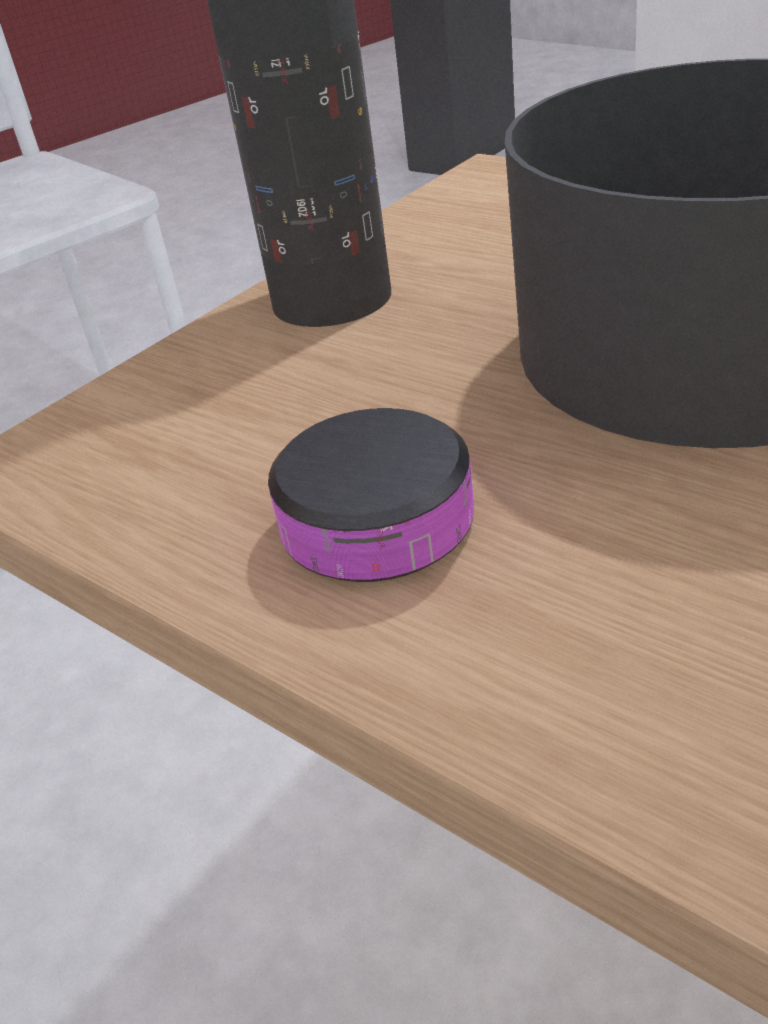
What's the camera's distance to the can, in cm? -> roughly 38.3 cm
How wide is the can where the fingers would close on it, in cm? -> roughly 8.1 cm
